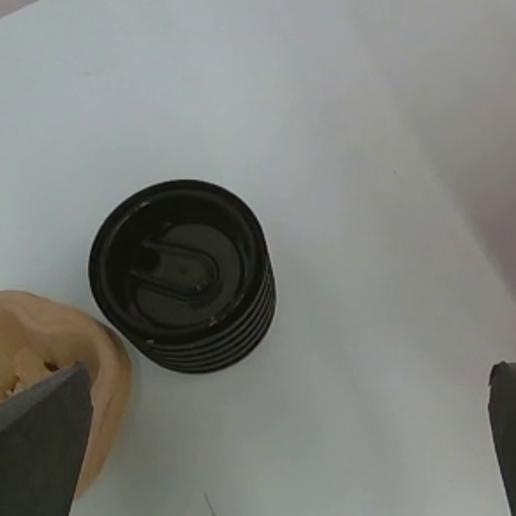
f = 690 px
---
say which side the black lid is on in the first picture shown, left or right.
left
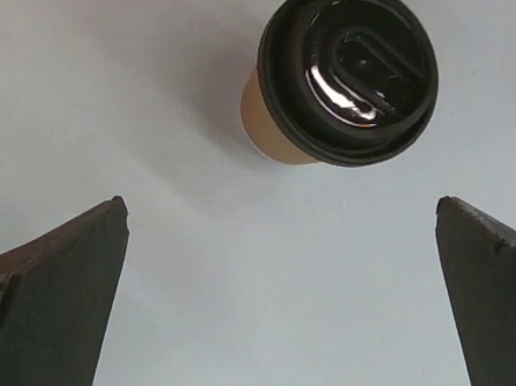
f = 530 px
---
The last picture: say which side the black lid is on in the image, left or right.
right
